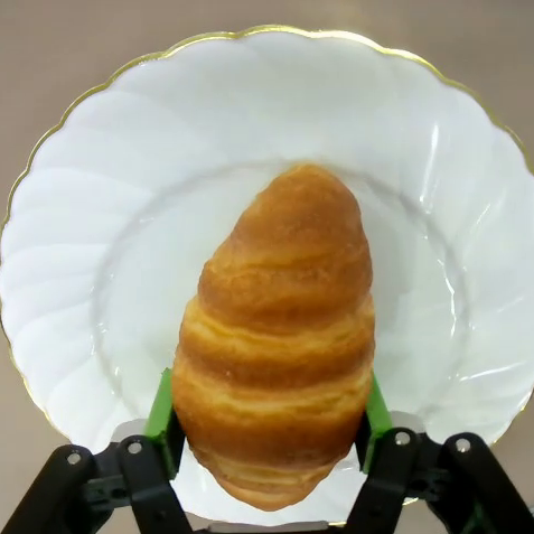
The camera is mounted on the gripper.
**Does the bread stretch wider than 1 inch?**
yes

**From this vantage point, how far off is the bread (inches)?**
Somewhere near 4.0 inches.

